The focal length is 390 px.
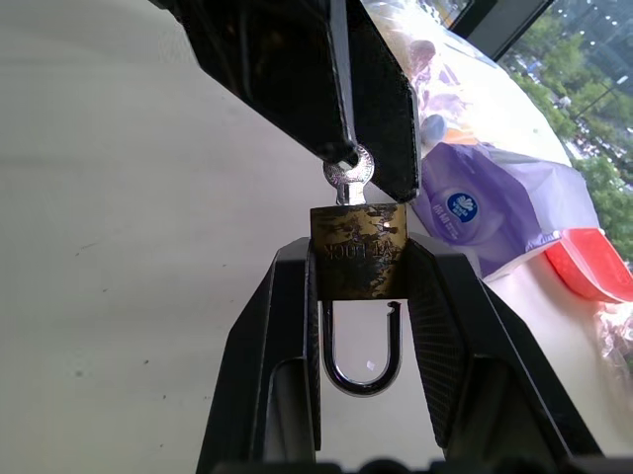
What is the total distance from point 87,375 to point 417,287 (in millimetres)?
148

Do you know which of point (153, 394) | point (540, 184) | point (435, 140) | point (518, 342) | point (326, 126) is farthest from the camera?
point (435, 140)

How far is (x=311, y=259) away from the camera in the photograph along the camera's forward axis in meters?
0.087

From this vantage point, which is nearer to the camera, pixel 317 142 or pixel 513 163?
pixel 317 142

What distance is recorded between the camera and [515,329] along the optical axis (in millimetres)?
65

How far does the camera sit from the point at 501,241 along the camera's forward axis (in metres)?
0.277

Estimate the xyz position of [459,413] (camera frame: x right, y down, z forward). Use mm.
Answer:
(25, 30, 65)

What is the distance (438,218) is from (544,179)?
0.273 feet

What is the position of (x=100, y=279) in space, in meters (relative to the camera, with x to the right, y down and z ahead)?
(-0.102, 0.021, 0.188)

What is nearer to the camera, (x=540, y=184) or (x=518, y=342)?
(x=518, y=342)

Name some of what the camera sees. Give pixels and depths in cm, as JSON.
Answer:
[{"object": "key", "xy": [348, 182], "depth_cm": 9.4}, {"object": "brass padlock", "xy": [358, 252], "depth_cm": 9.1}]

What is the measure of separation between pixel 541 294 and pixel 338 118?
1.238 ft

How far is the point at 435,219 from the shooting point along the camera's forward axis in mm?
321

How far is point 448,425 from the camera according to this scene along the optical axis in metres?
0.067

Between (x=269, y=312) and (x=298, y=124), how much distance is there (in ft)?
0.134

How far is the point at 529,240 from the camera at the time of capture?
257 millimetres

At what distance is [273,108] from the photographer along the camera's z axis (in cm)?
8.1

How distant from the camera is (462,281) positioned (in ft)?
0.233
